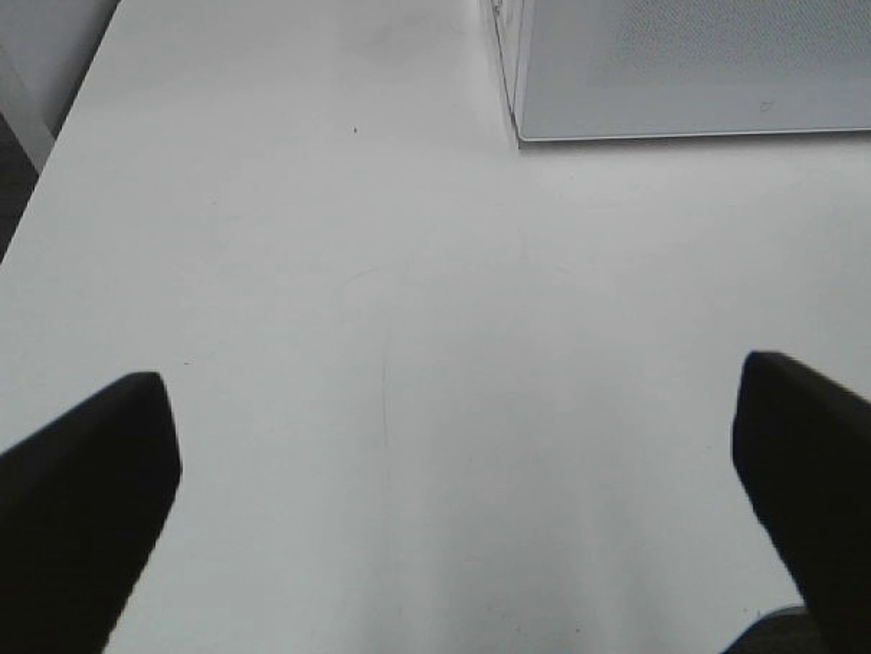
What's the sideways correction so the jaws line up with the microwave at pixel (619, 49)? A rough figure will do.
4 in right

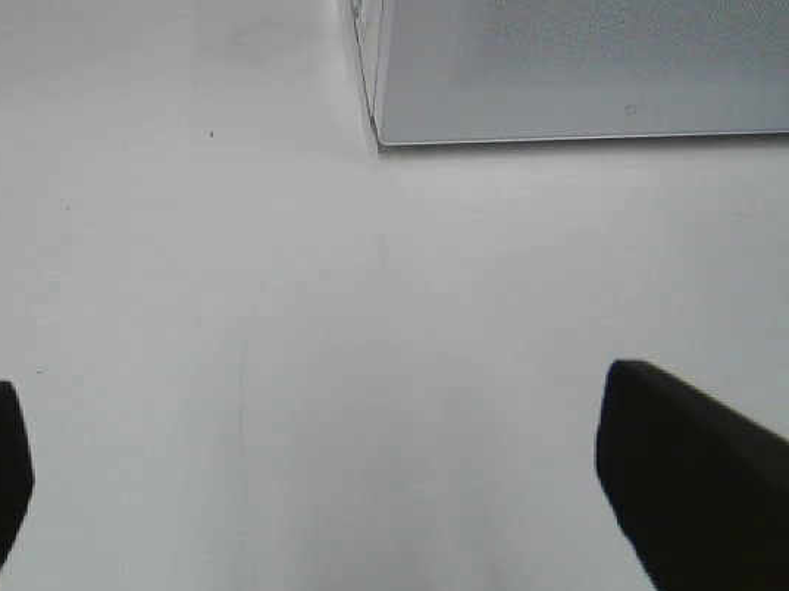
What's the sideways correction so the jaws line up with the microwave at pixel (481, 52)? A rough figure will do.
4 in right

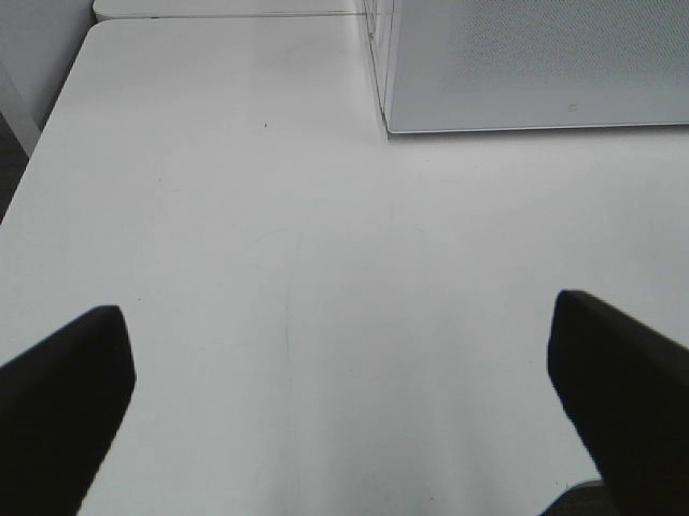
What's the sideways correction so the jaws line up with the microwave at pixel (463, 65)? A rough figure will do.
4 in right

